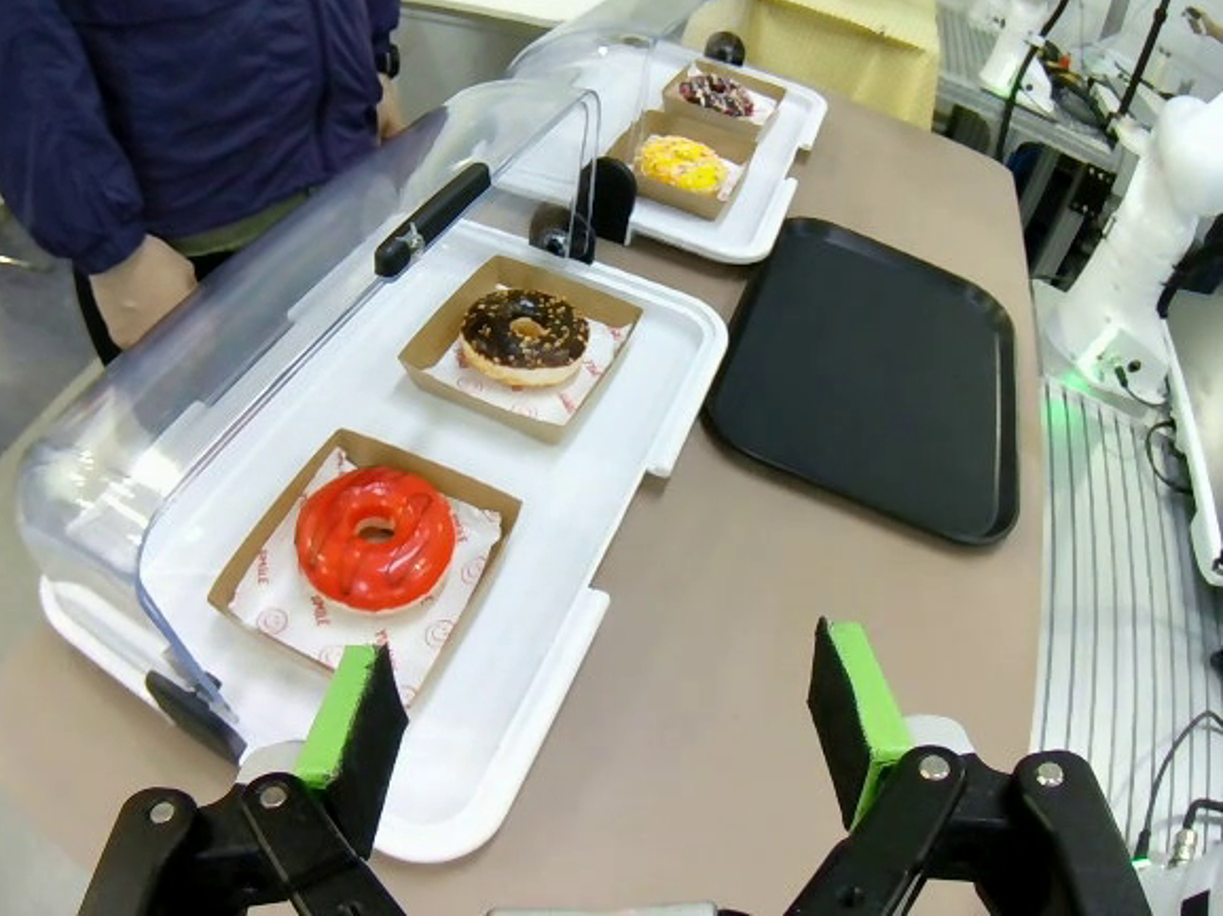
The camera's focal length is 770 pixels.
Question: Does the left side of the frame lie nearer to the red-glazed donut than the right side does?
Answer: Yes

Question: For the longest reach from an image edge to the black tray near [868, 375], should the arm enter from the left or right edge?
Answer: Left

